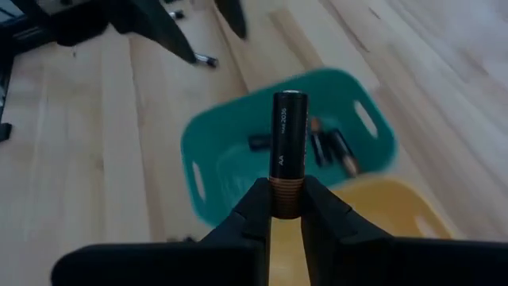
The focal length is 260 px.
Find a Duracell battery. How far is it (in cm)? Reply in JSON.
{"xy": [290, 114], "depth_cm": 9.7}
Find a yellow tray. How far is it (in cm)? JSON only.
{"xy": [383, 199], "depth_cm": 18.8}
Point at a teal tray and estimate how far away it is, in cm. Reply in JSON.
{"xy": [223, 167], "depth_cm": 26.0}
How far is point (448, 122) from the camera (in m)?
0.24
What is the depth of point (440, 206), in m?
0.21
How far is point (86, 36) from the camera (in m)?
0.19
